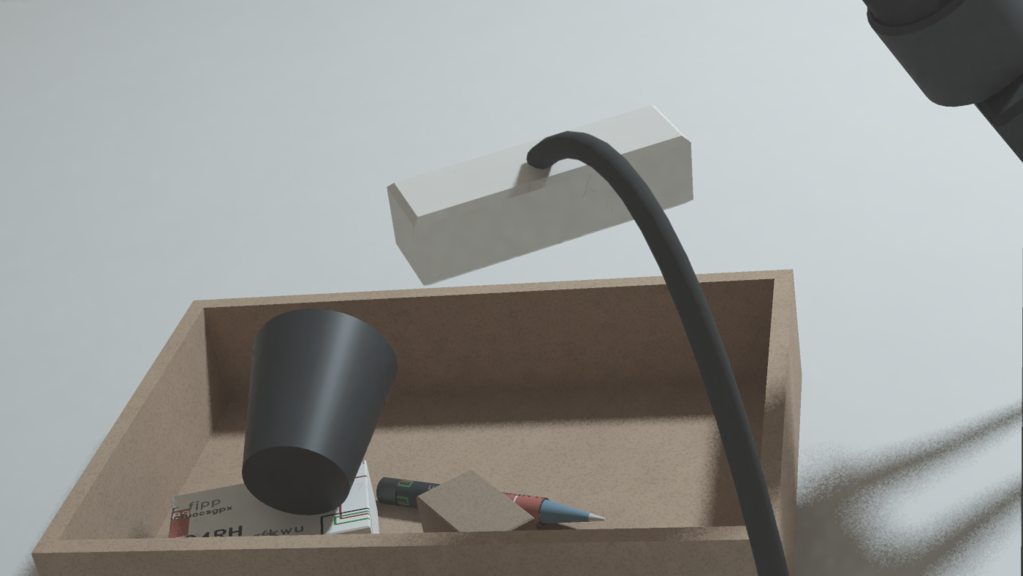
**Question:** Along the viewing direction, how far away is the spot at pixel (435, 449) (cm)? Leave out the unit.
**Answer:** 106.0

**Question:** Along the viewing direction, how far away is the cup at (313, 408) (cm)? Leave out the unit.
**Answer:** 92.9

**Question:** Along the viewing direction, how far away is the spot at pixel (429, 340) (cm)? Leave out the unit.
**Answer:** 109.5

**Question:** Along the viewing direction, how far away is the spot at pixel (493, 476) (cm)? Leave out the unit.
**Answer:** 102.6

